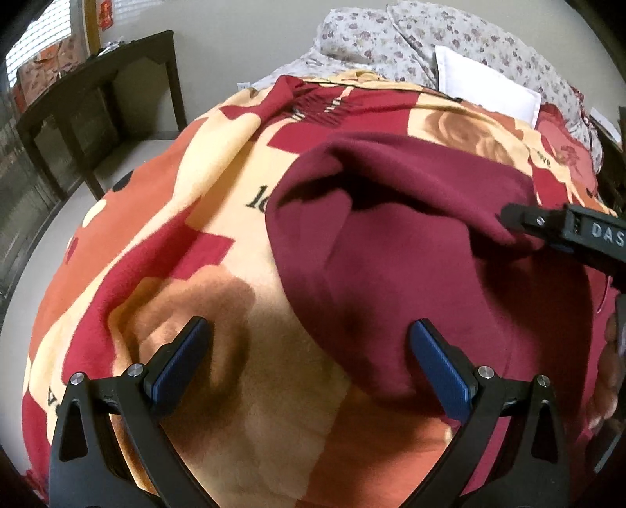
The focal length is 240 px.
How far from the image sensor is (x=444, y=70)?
0.472 meters

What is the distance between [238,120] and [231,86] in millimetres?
1286

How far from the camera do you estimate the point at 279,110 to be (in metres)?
0.235

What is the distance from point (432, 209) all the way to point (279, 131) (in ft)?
0.520

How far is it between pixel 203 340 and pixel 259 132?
18.5 centimetres

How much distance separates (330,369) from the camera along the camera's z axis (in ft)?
0.377

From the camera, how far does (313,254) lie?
4.51 inches

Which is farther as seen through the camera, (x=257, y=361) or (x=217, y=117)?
(x=217, y=117)

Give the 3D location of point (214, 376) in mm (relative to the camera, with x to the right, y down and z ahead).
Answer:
(-48, 62, 104)

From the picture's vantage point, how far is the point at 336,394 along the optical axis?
109 mm

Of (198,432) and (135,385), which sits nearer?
(135,385)

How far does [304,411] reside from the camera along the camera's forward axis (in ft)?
0.338

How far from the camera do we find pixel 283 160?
0.187 meters

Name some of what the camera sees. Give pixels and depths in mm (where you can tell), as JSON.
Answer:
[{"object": "dark wooden table", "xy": [78, 83]}, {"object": "dark red sweatshirt", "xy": [411, 250], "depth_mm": 115}]

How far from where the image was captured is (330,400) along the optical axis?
10.7 cm

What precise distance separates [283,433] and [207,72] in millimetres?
1583

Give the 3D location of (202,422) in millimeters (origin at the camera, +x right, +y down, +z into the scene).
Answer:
(-55, 85, 92)

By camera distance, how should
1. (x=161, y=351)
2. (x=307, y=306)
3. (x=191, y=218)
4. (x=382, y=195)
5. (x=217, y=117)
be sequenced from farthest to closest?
(x=217, y=117) → (x=191, y=218) → (x=382, y=195) → (x=307, y=306) → (x=161, y=351)
